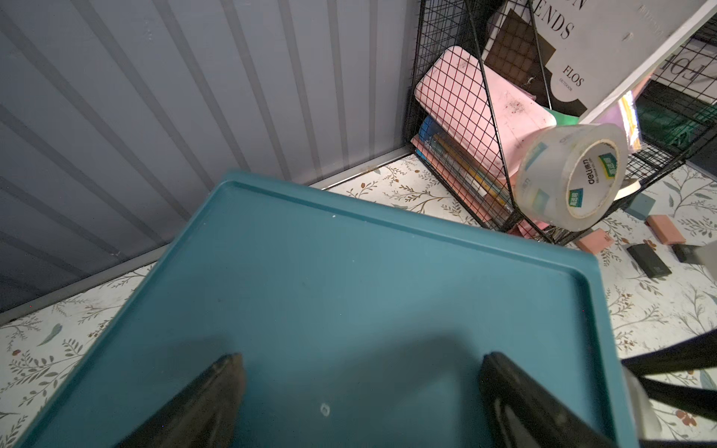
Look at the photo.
| Up/down to aim the fingers at the tape roll (camera frame) | up |
| L/R of the tape roll w.r.t. gripper | right |
| gripper advance to level with the tape roll (inches) | 7.2 |
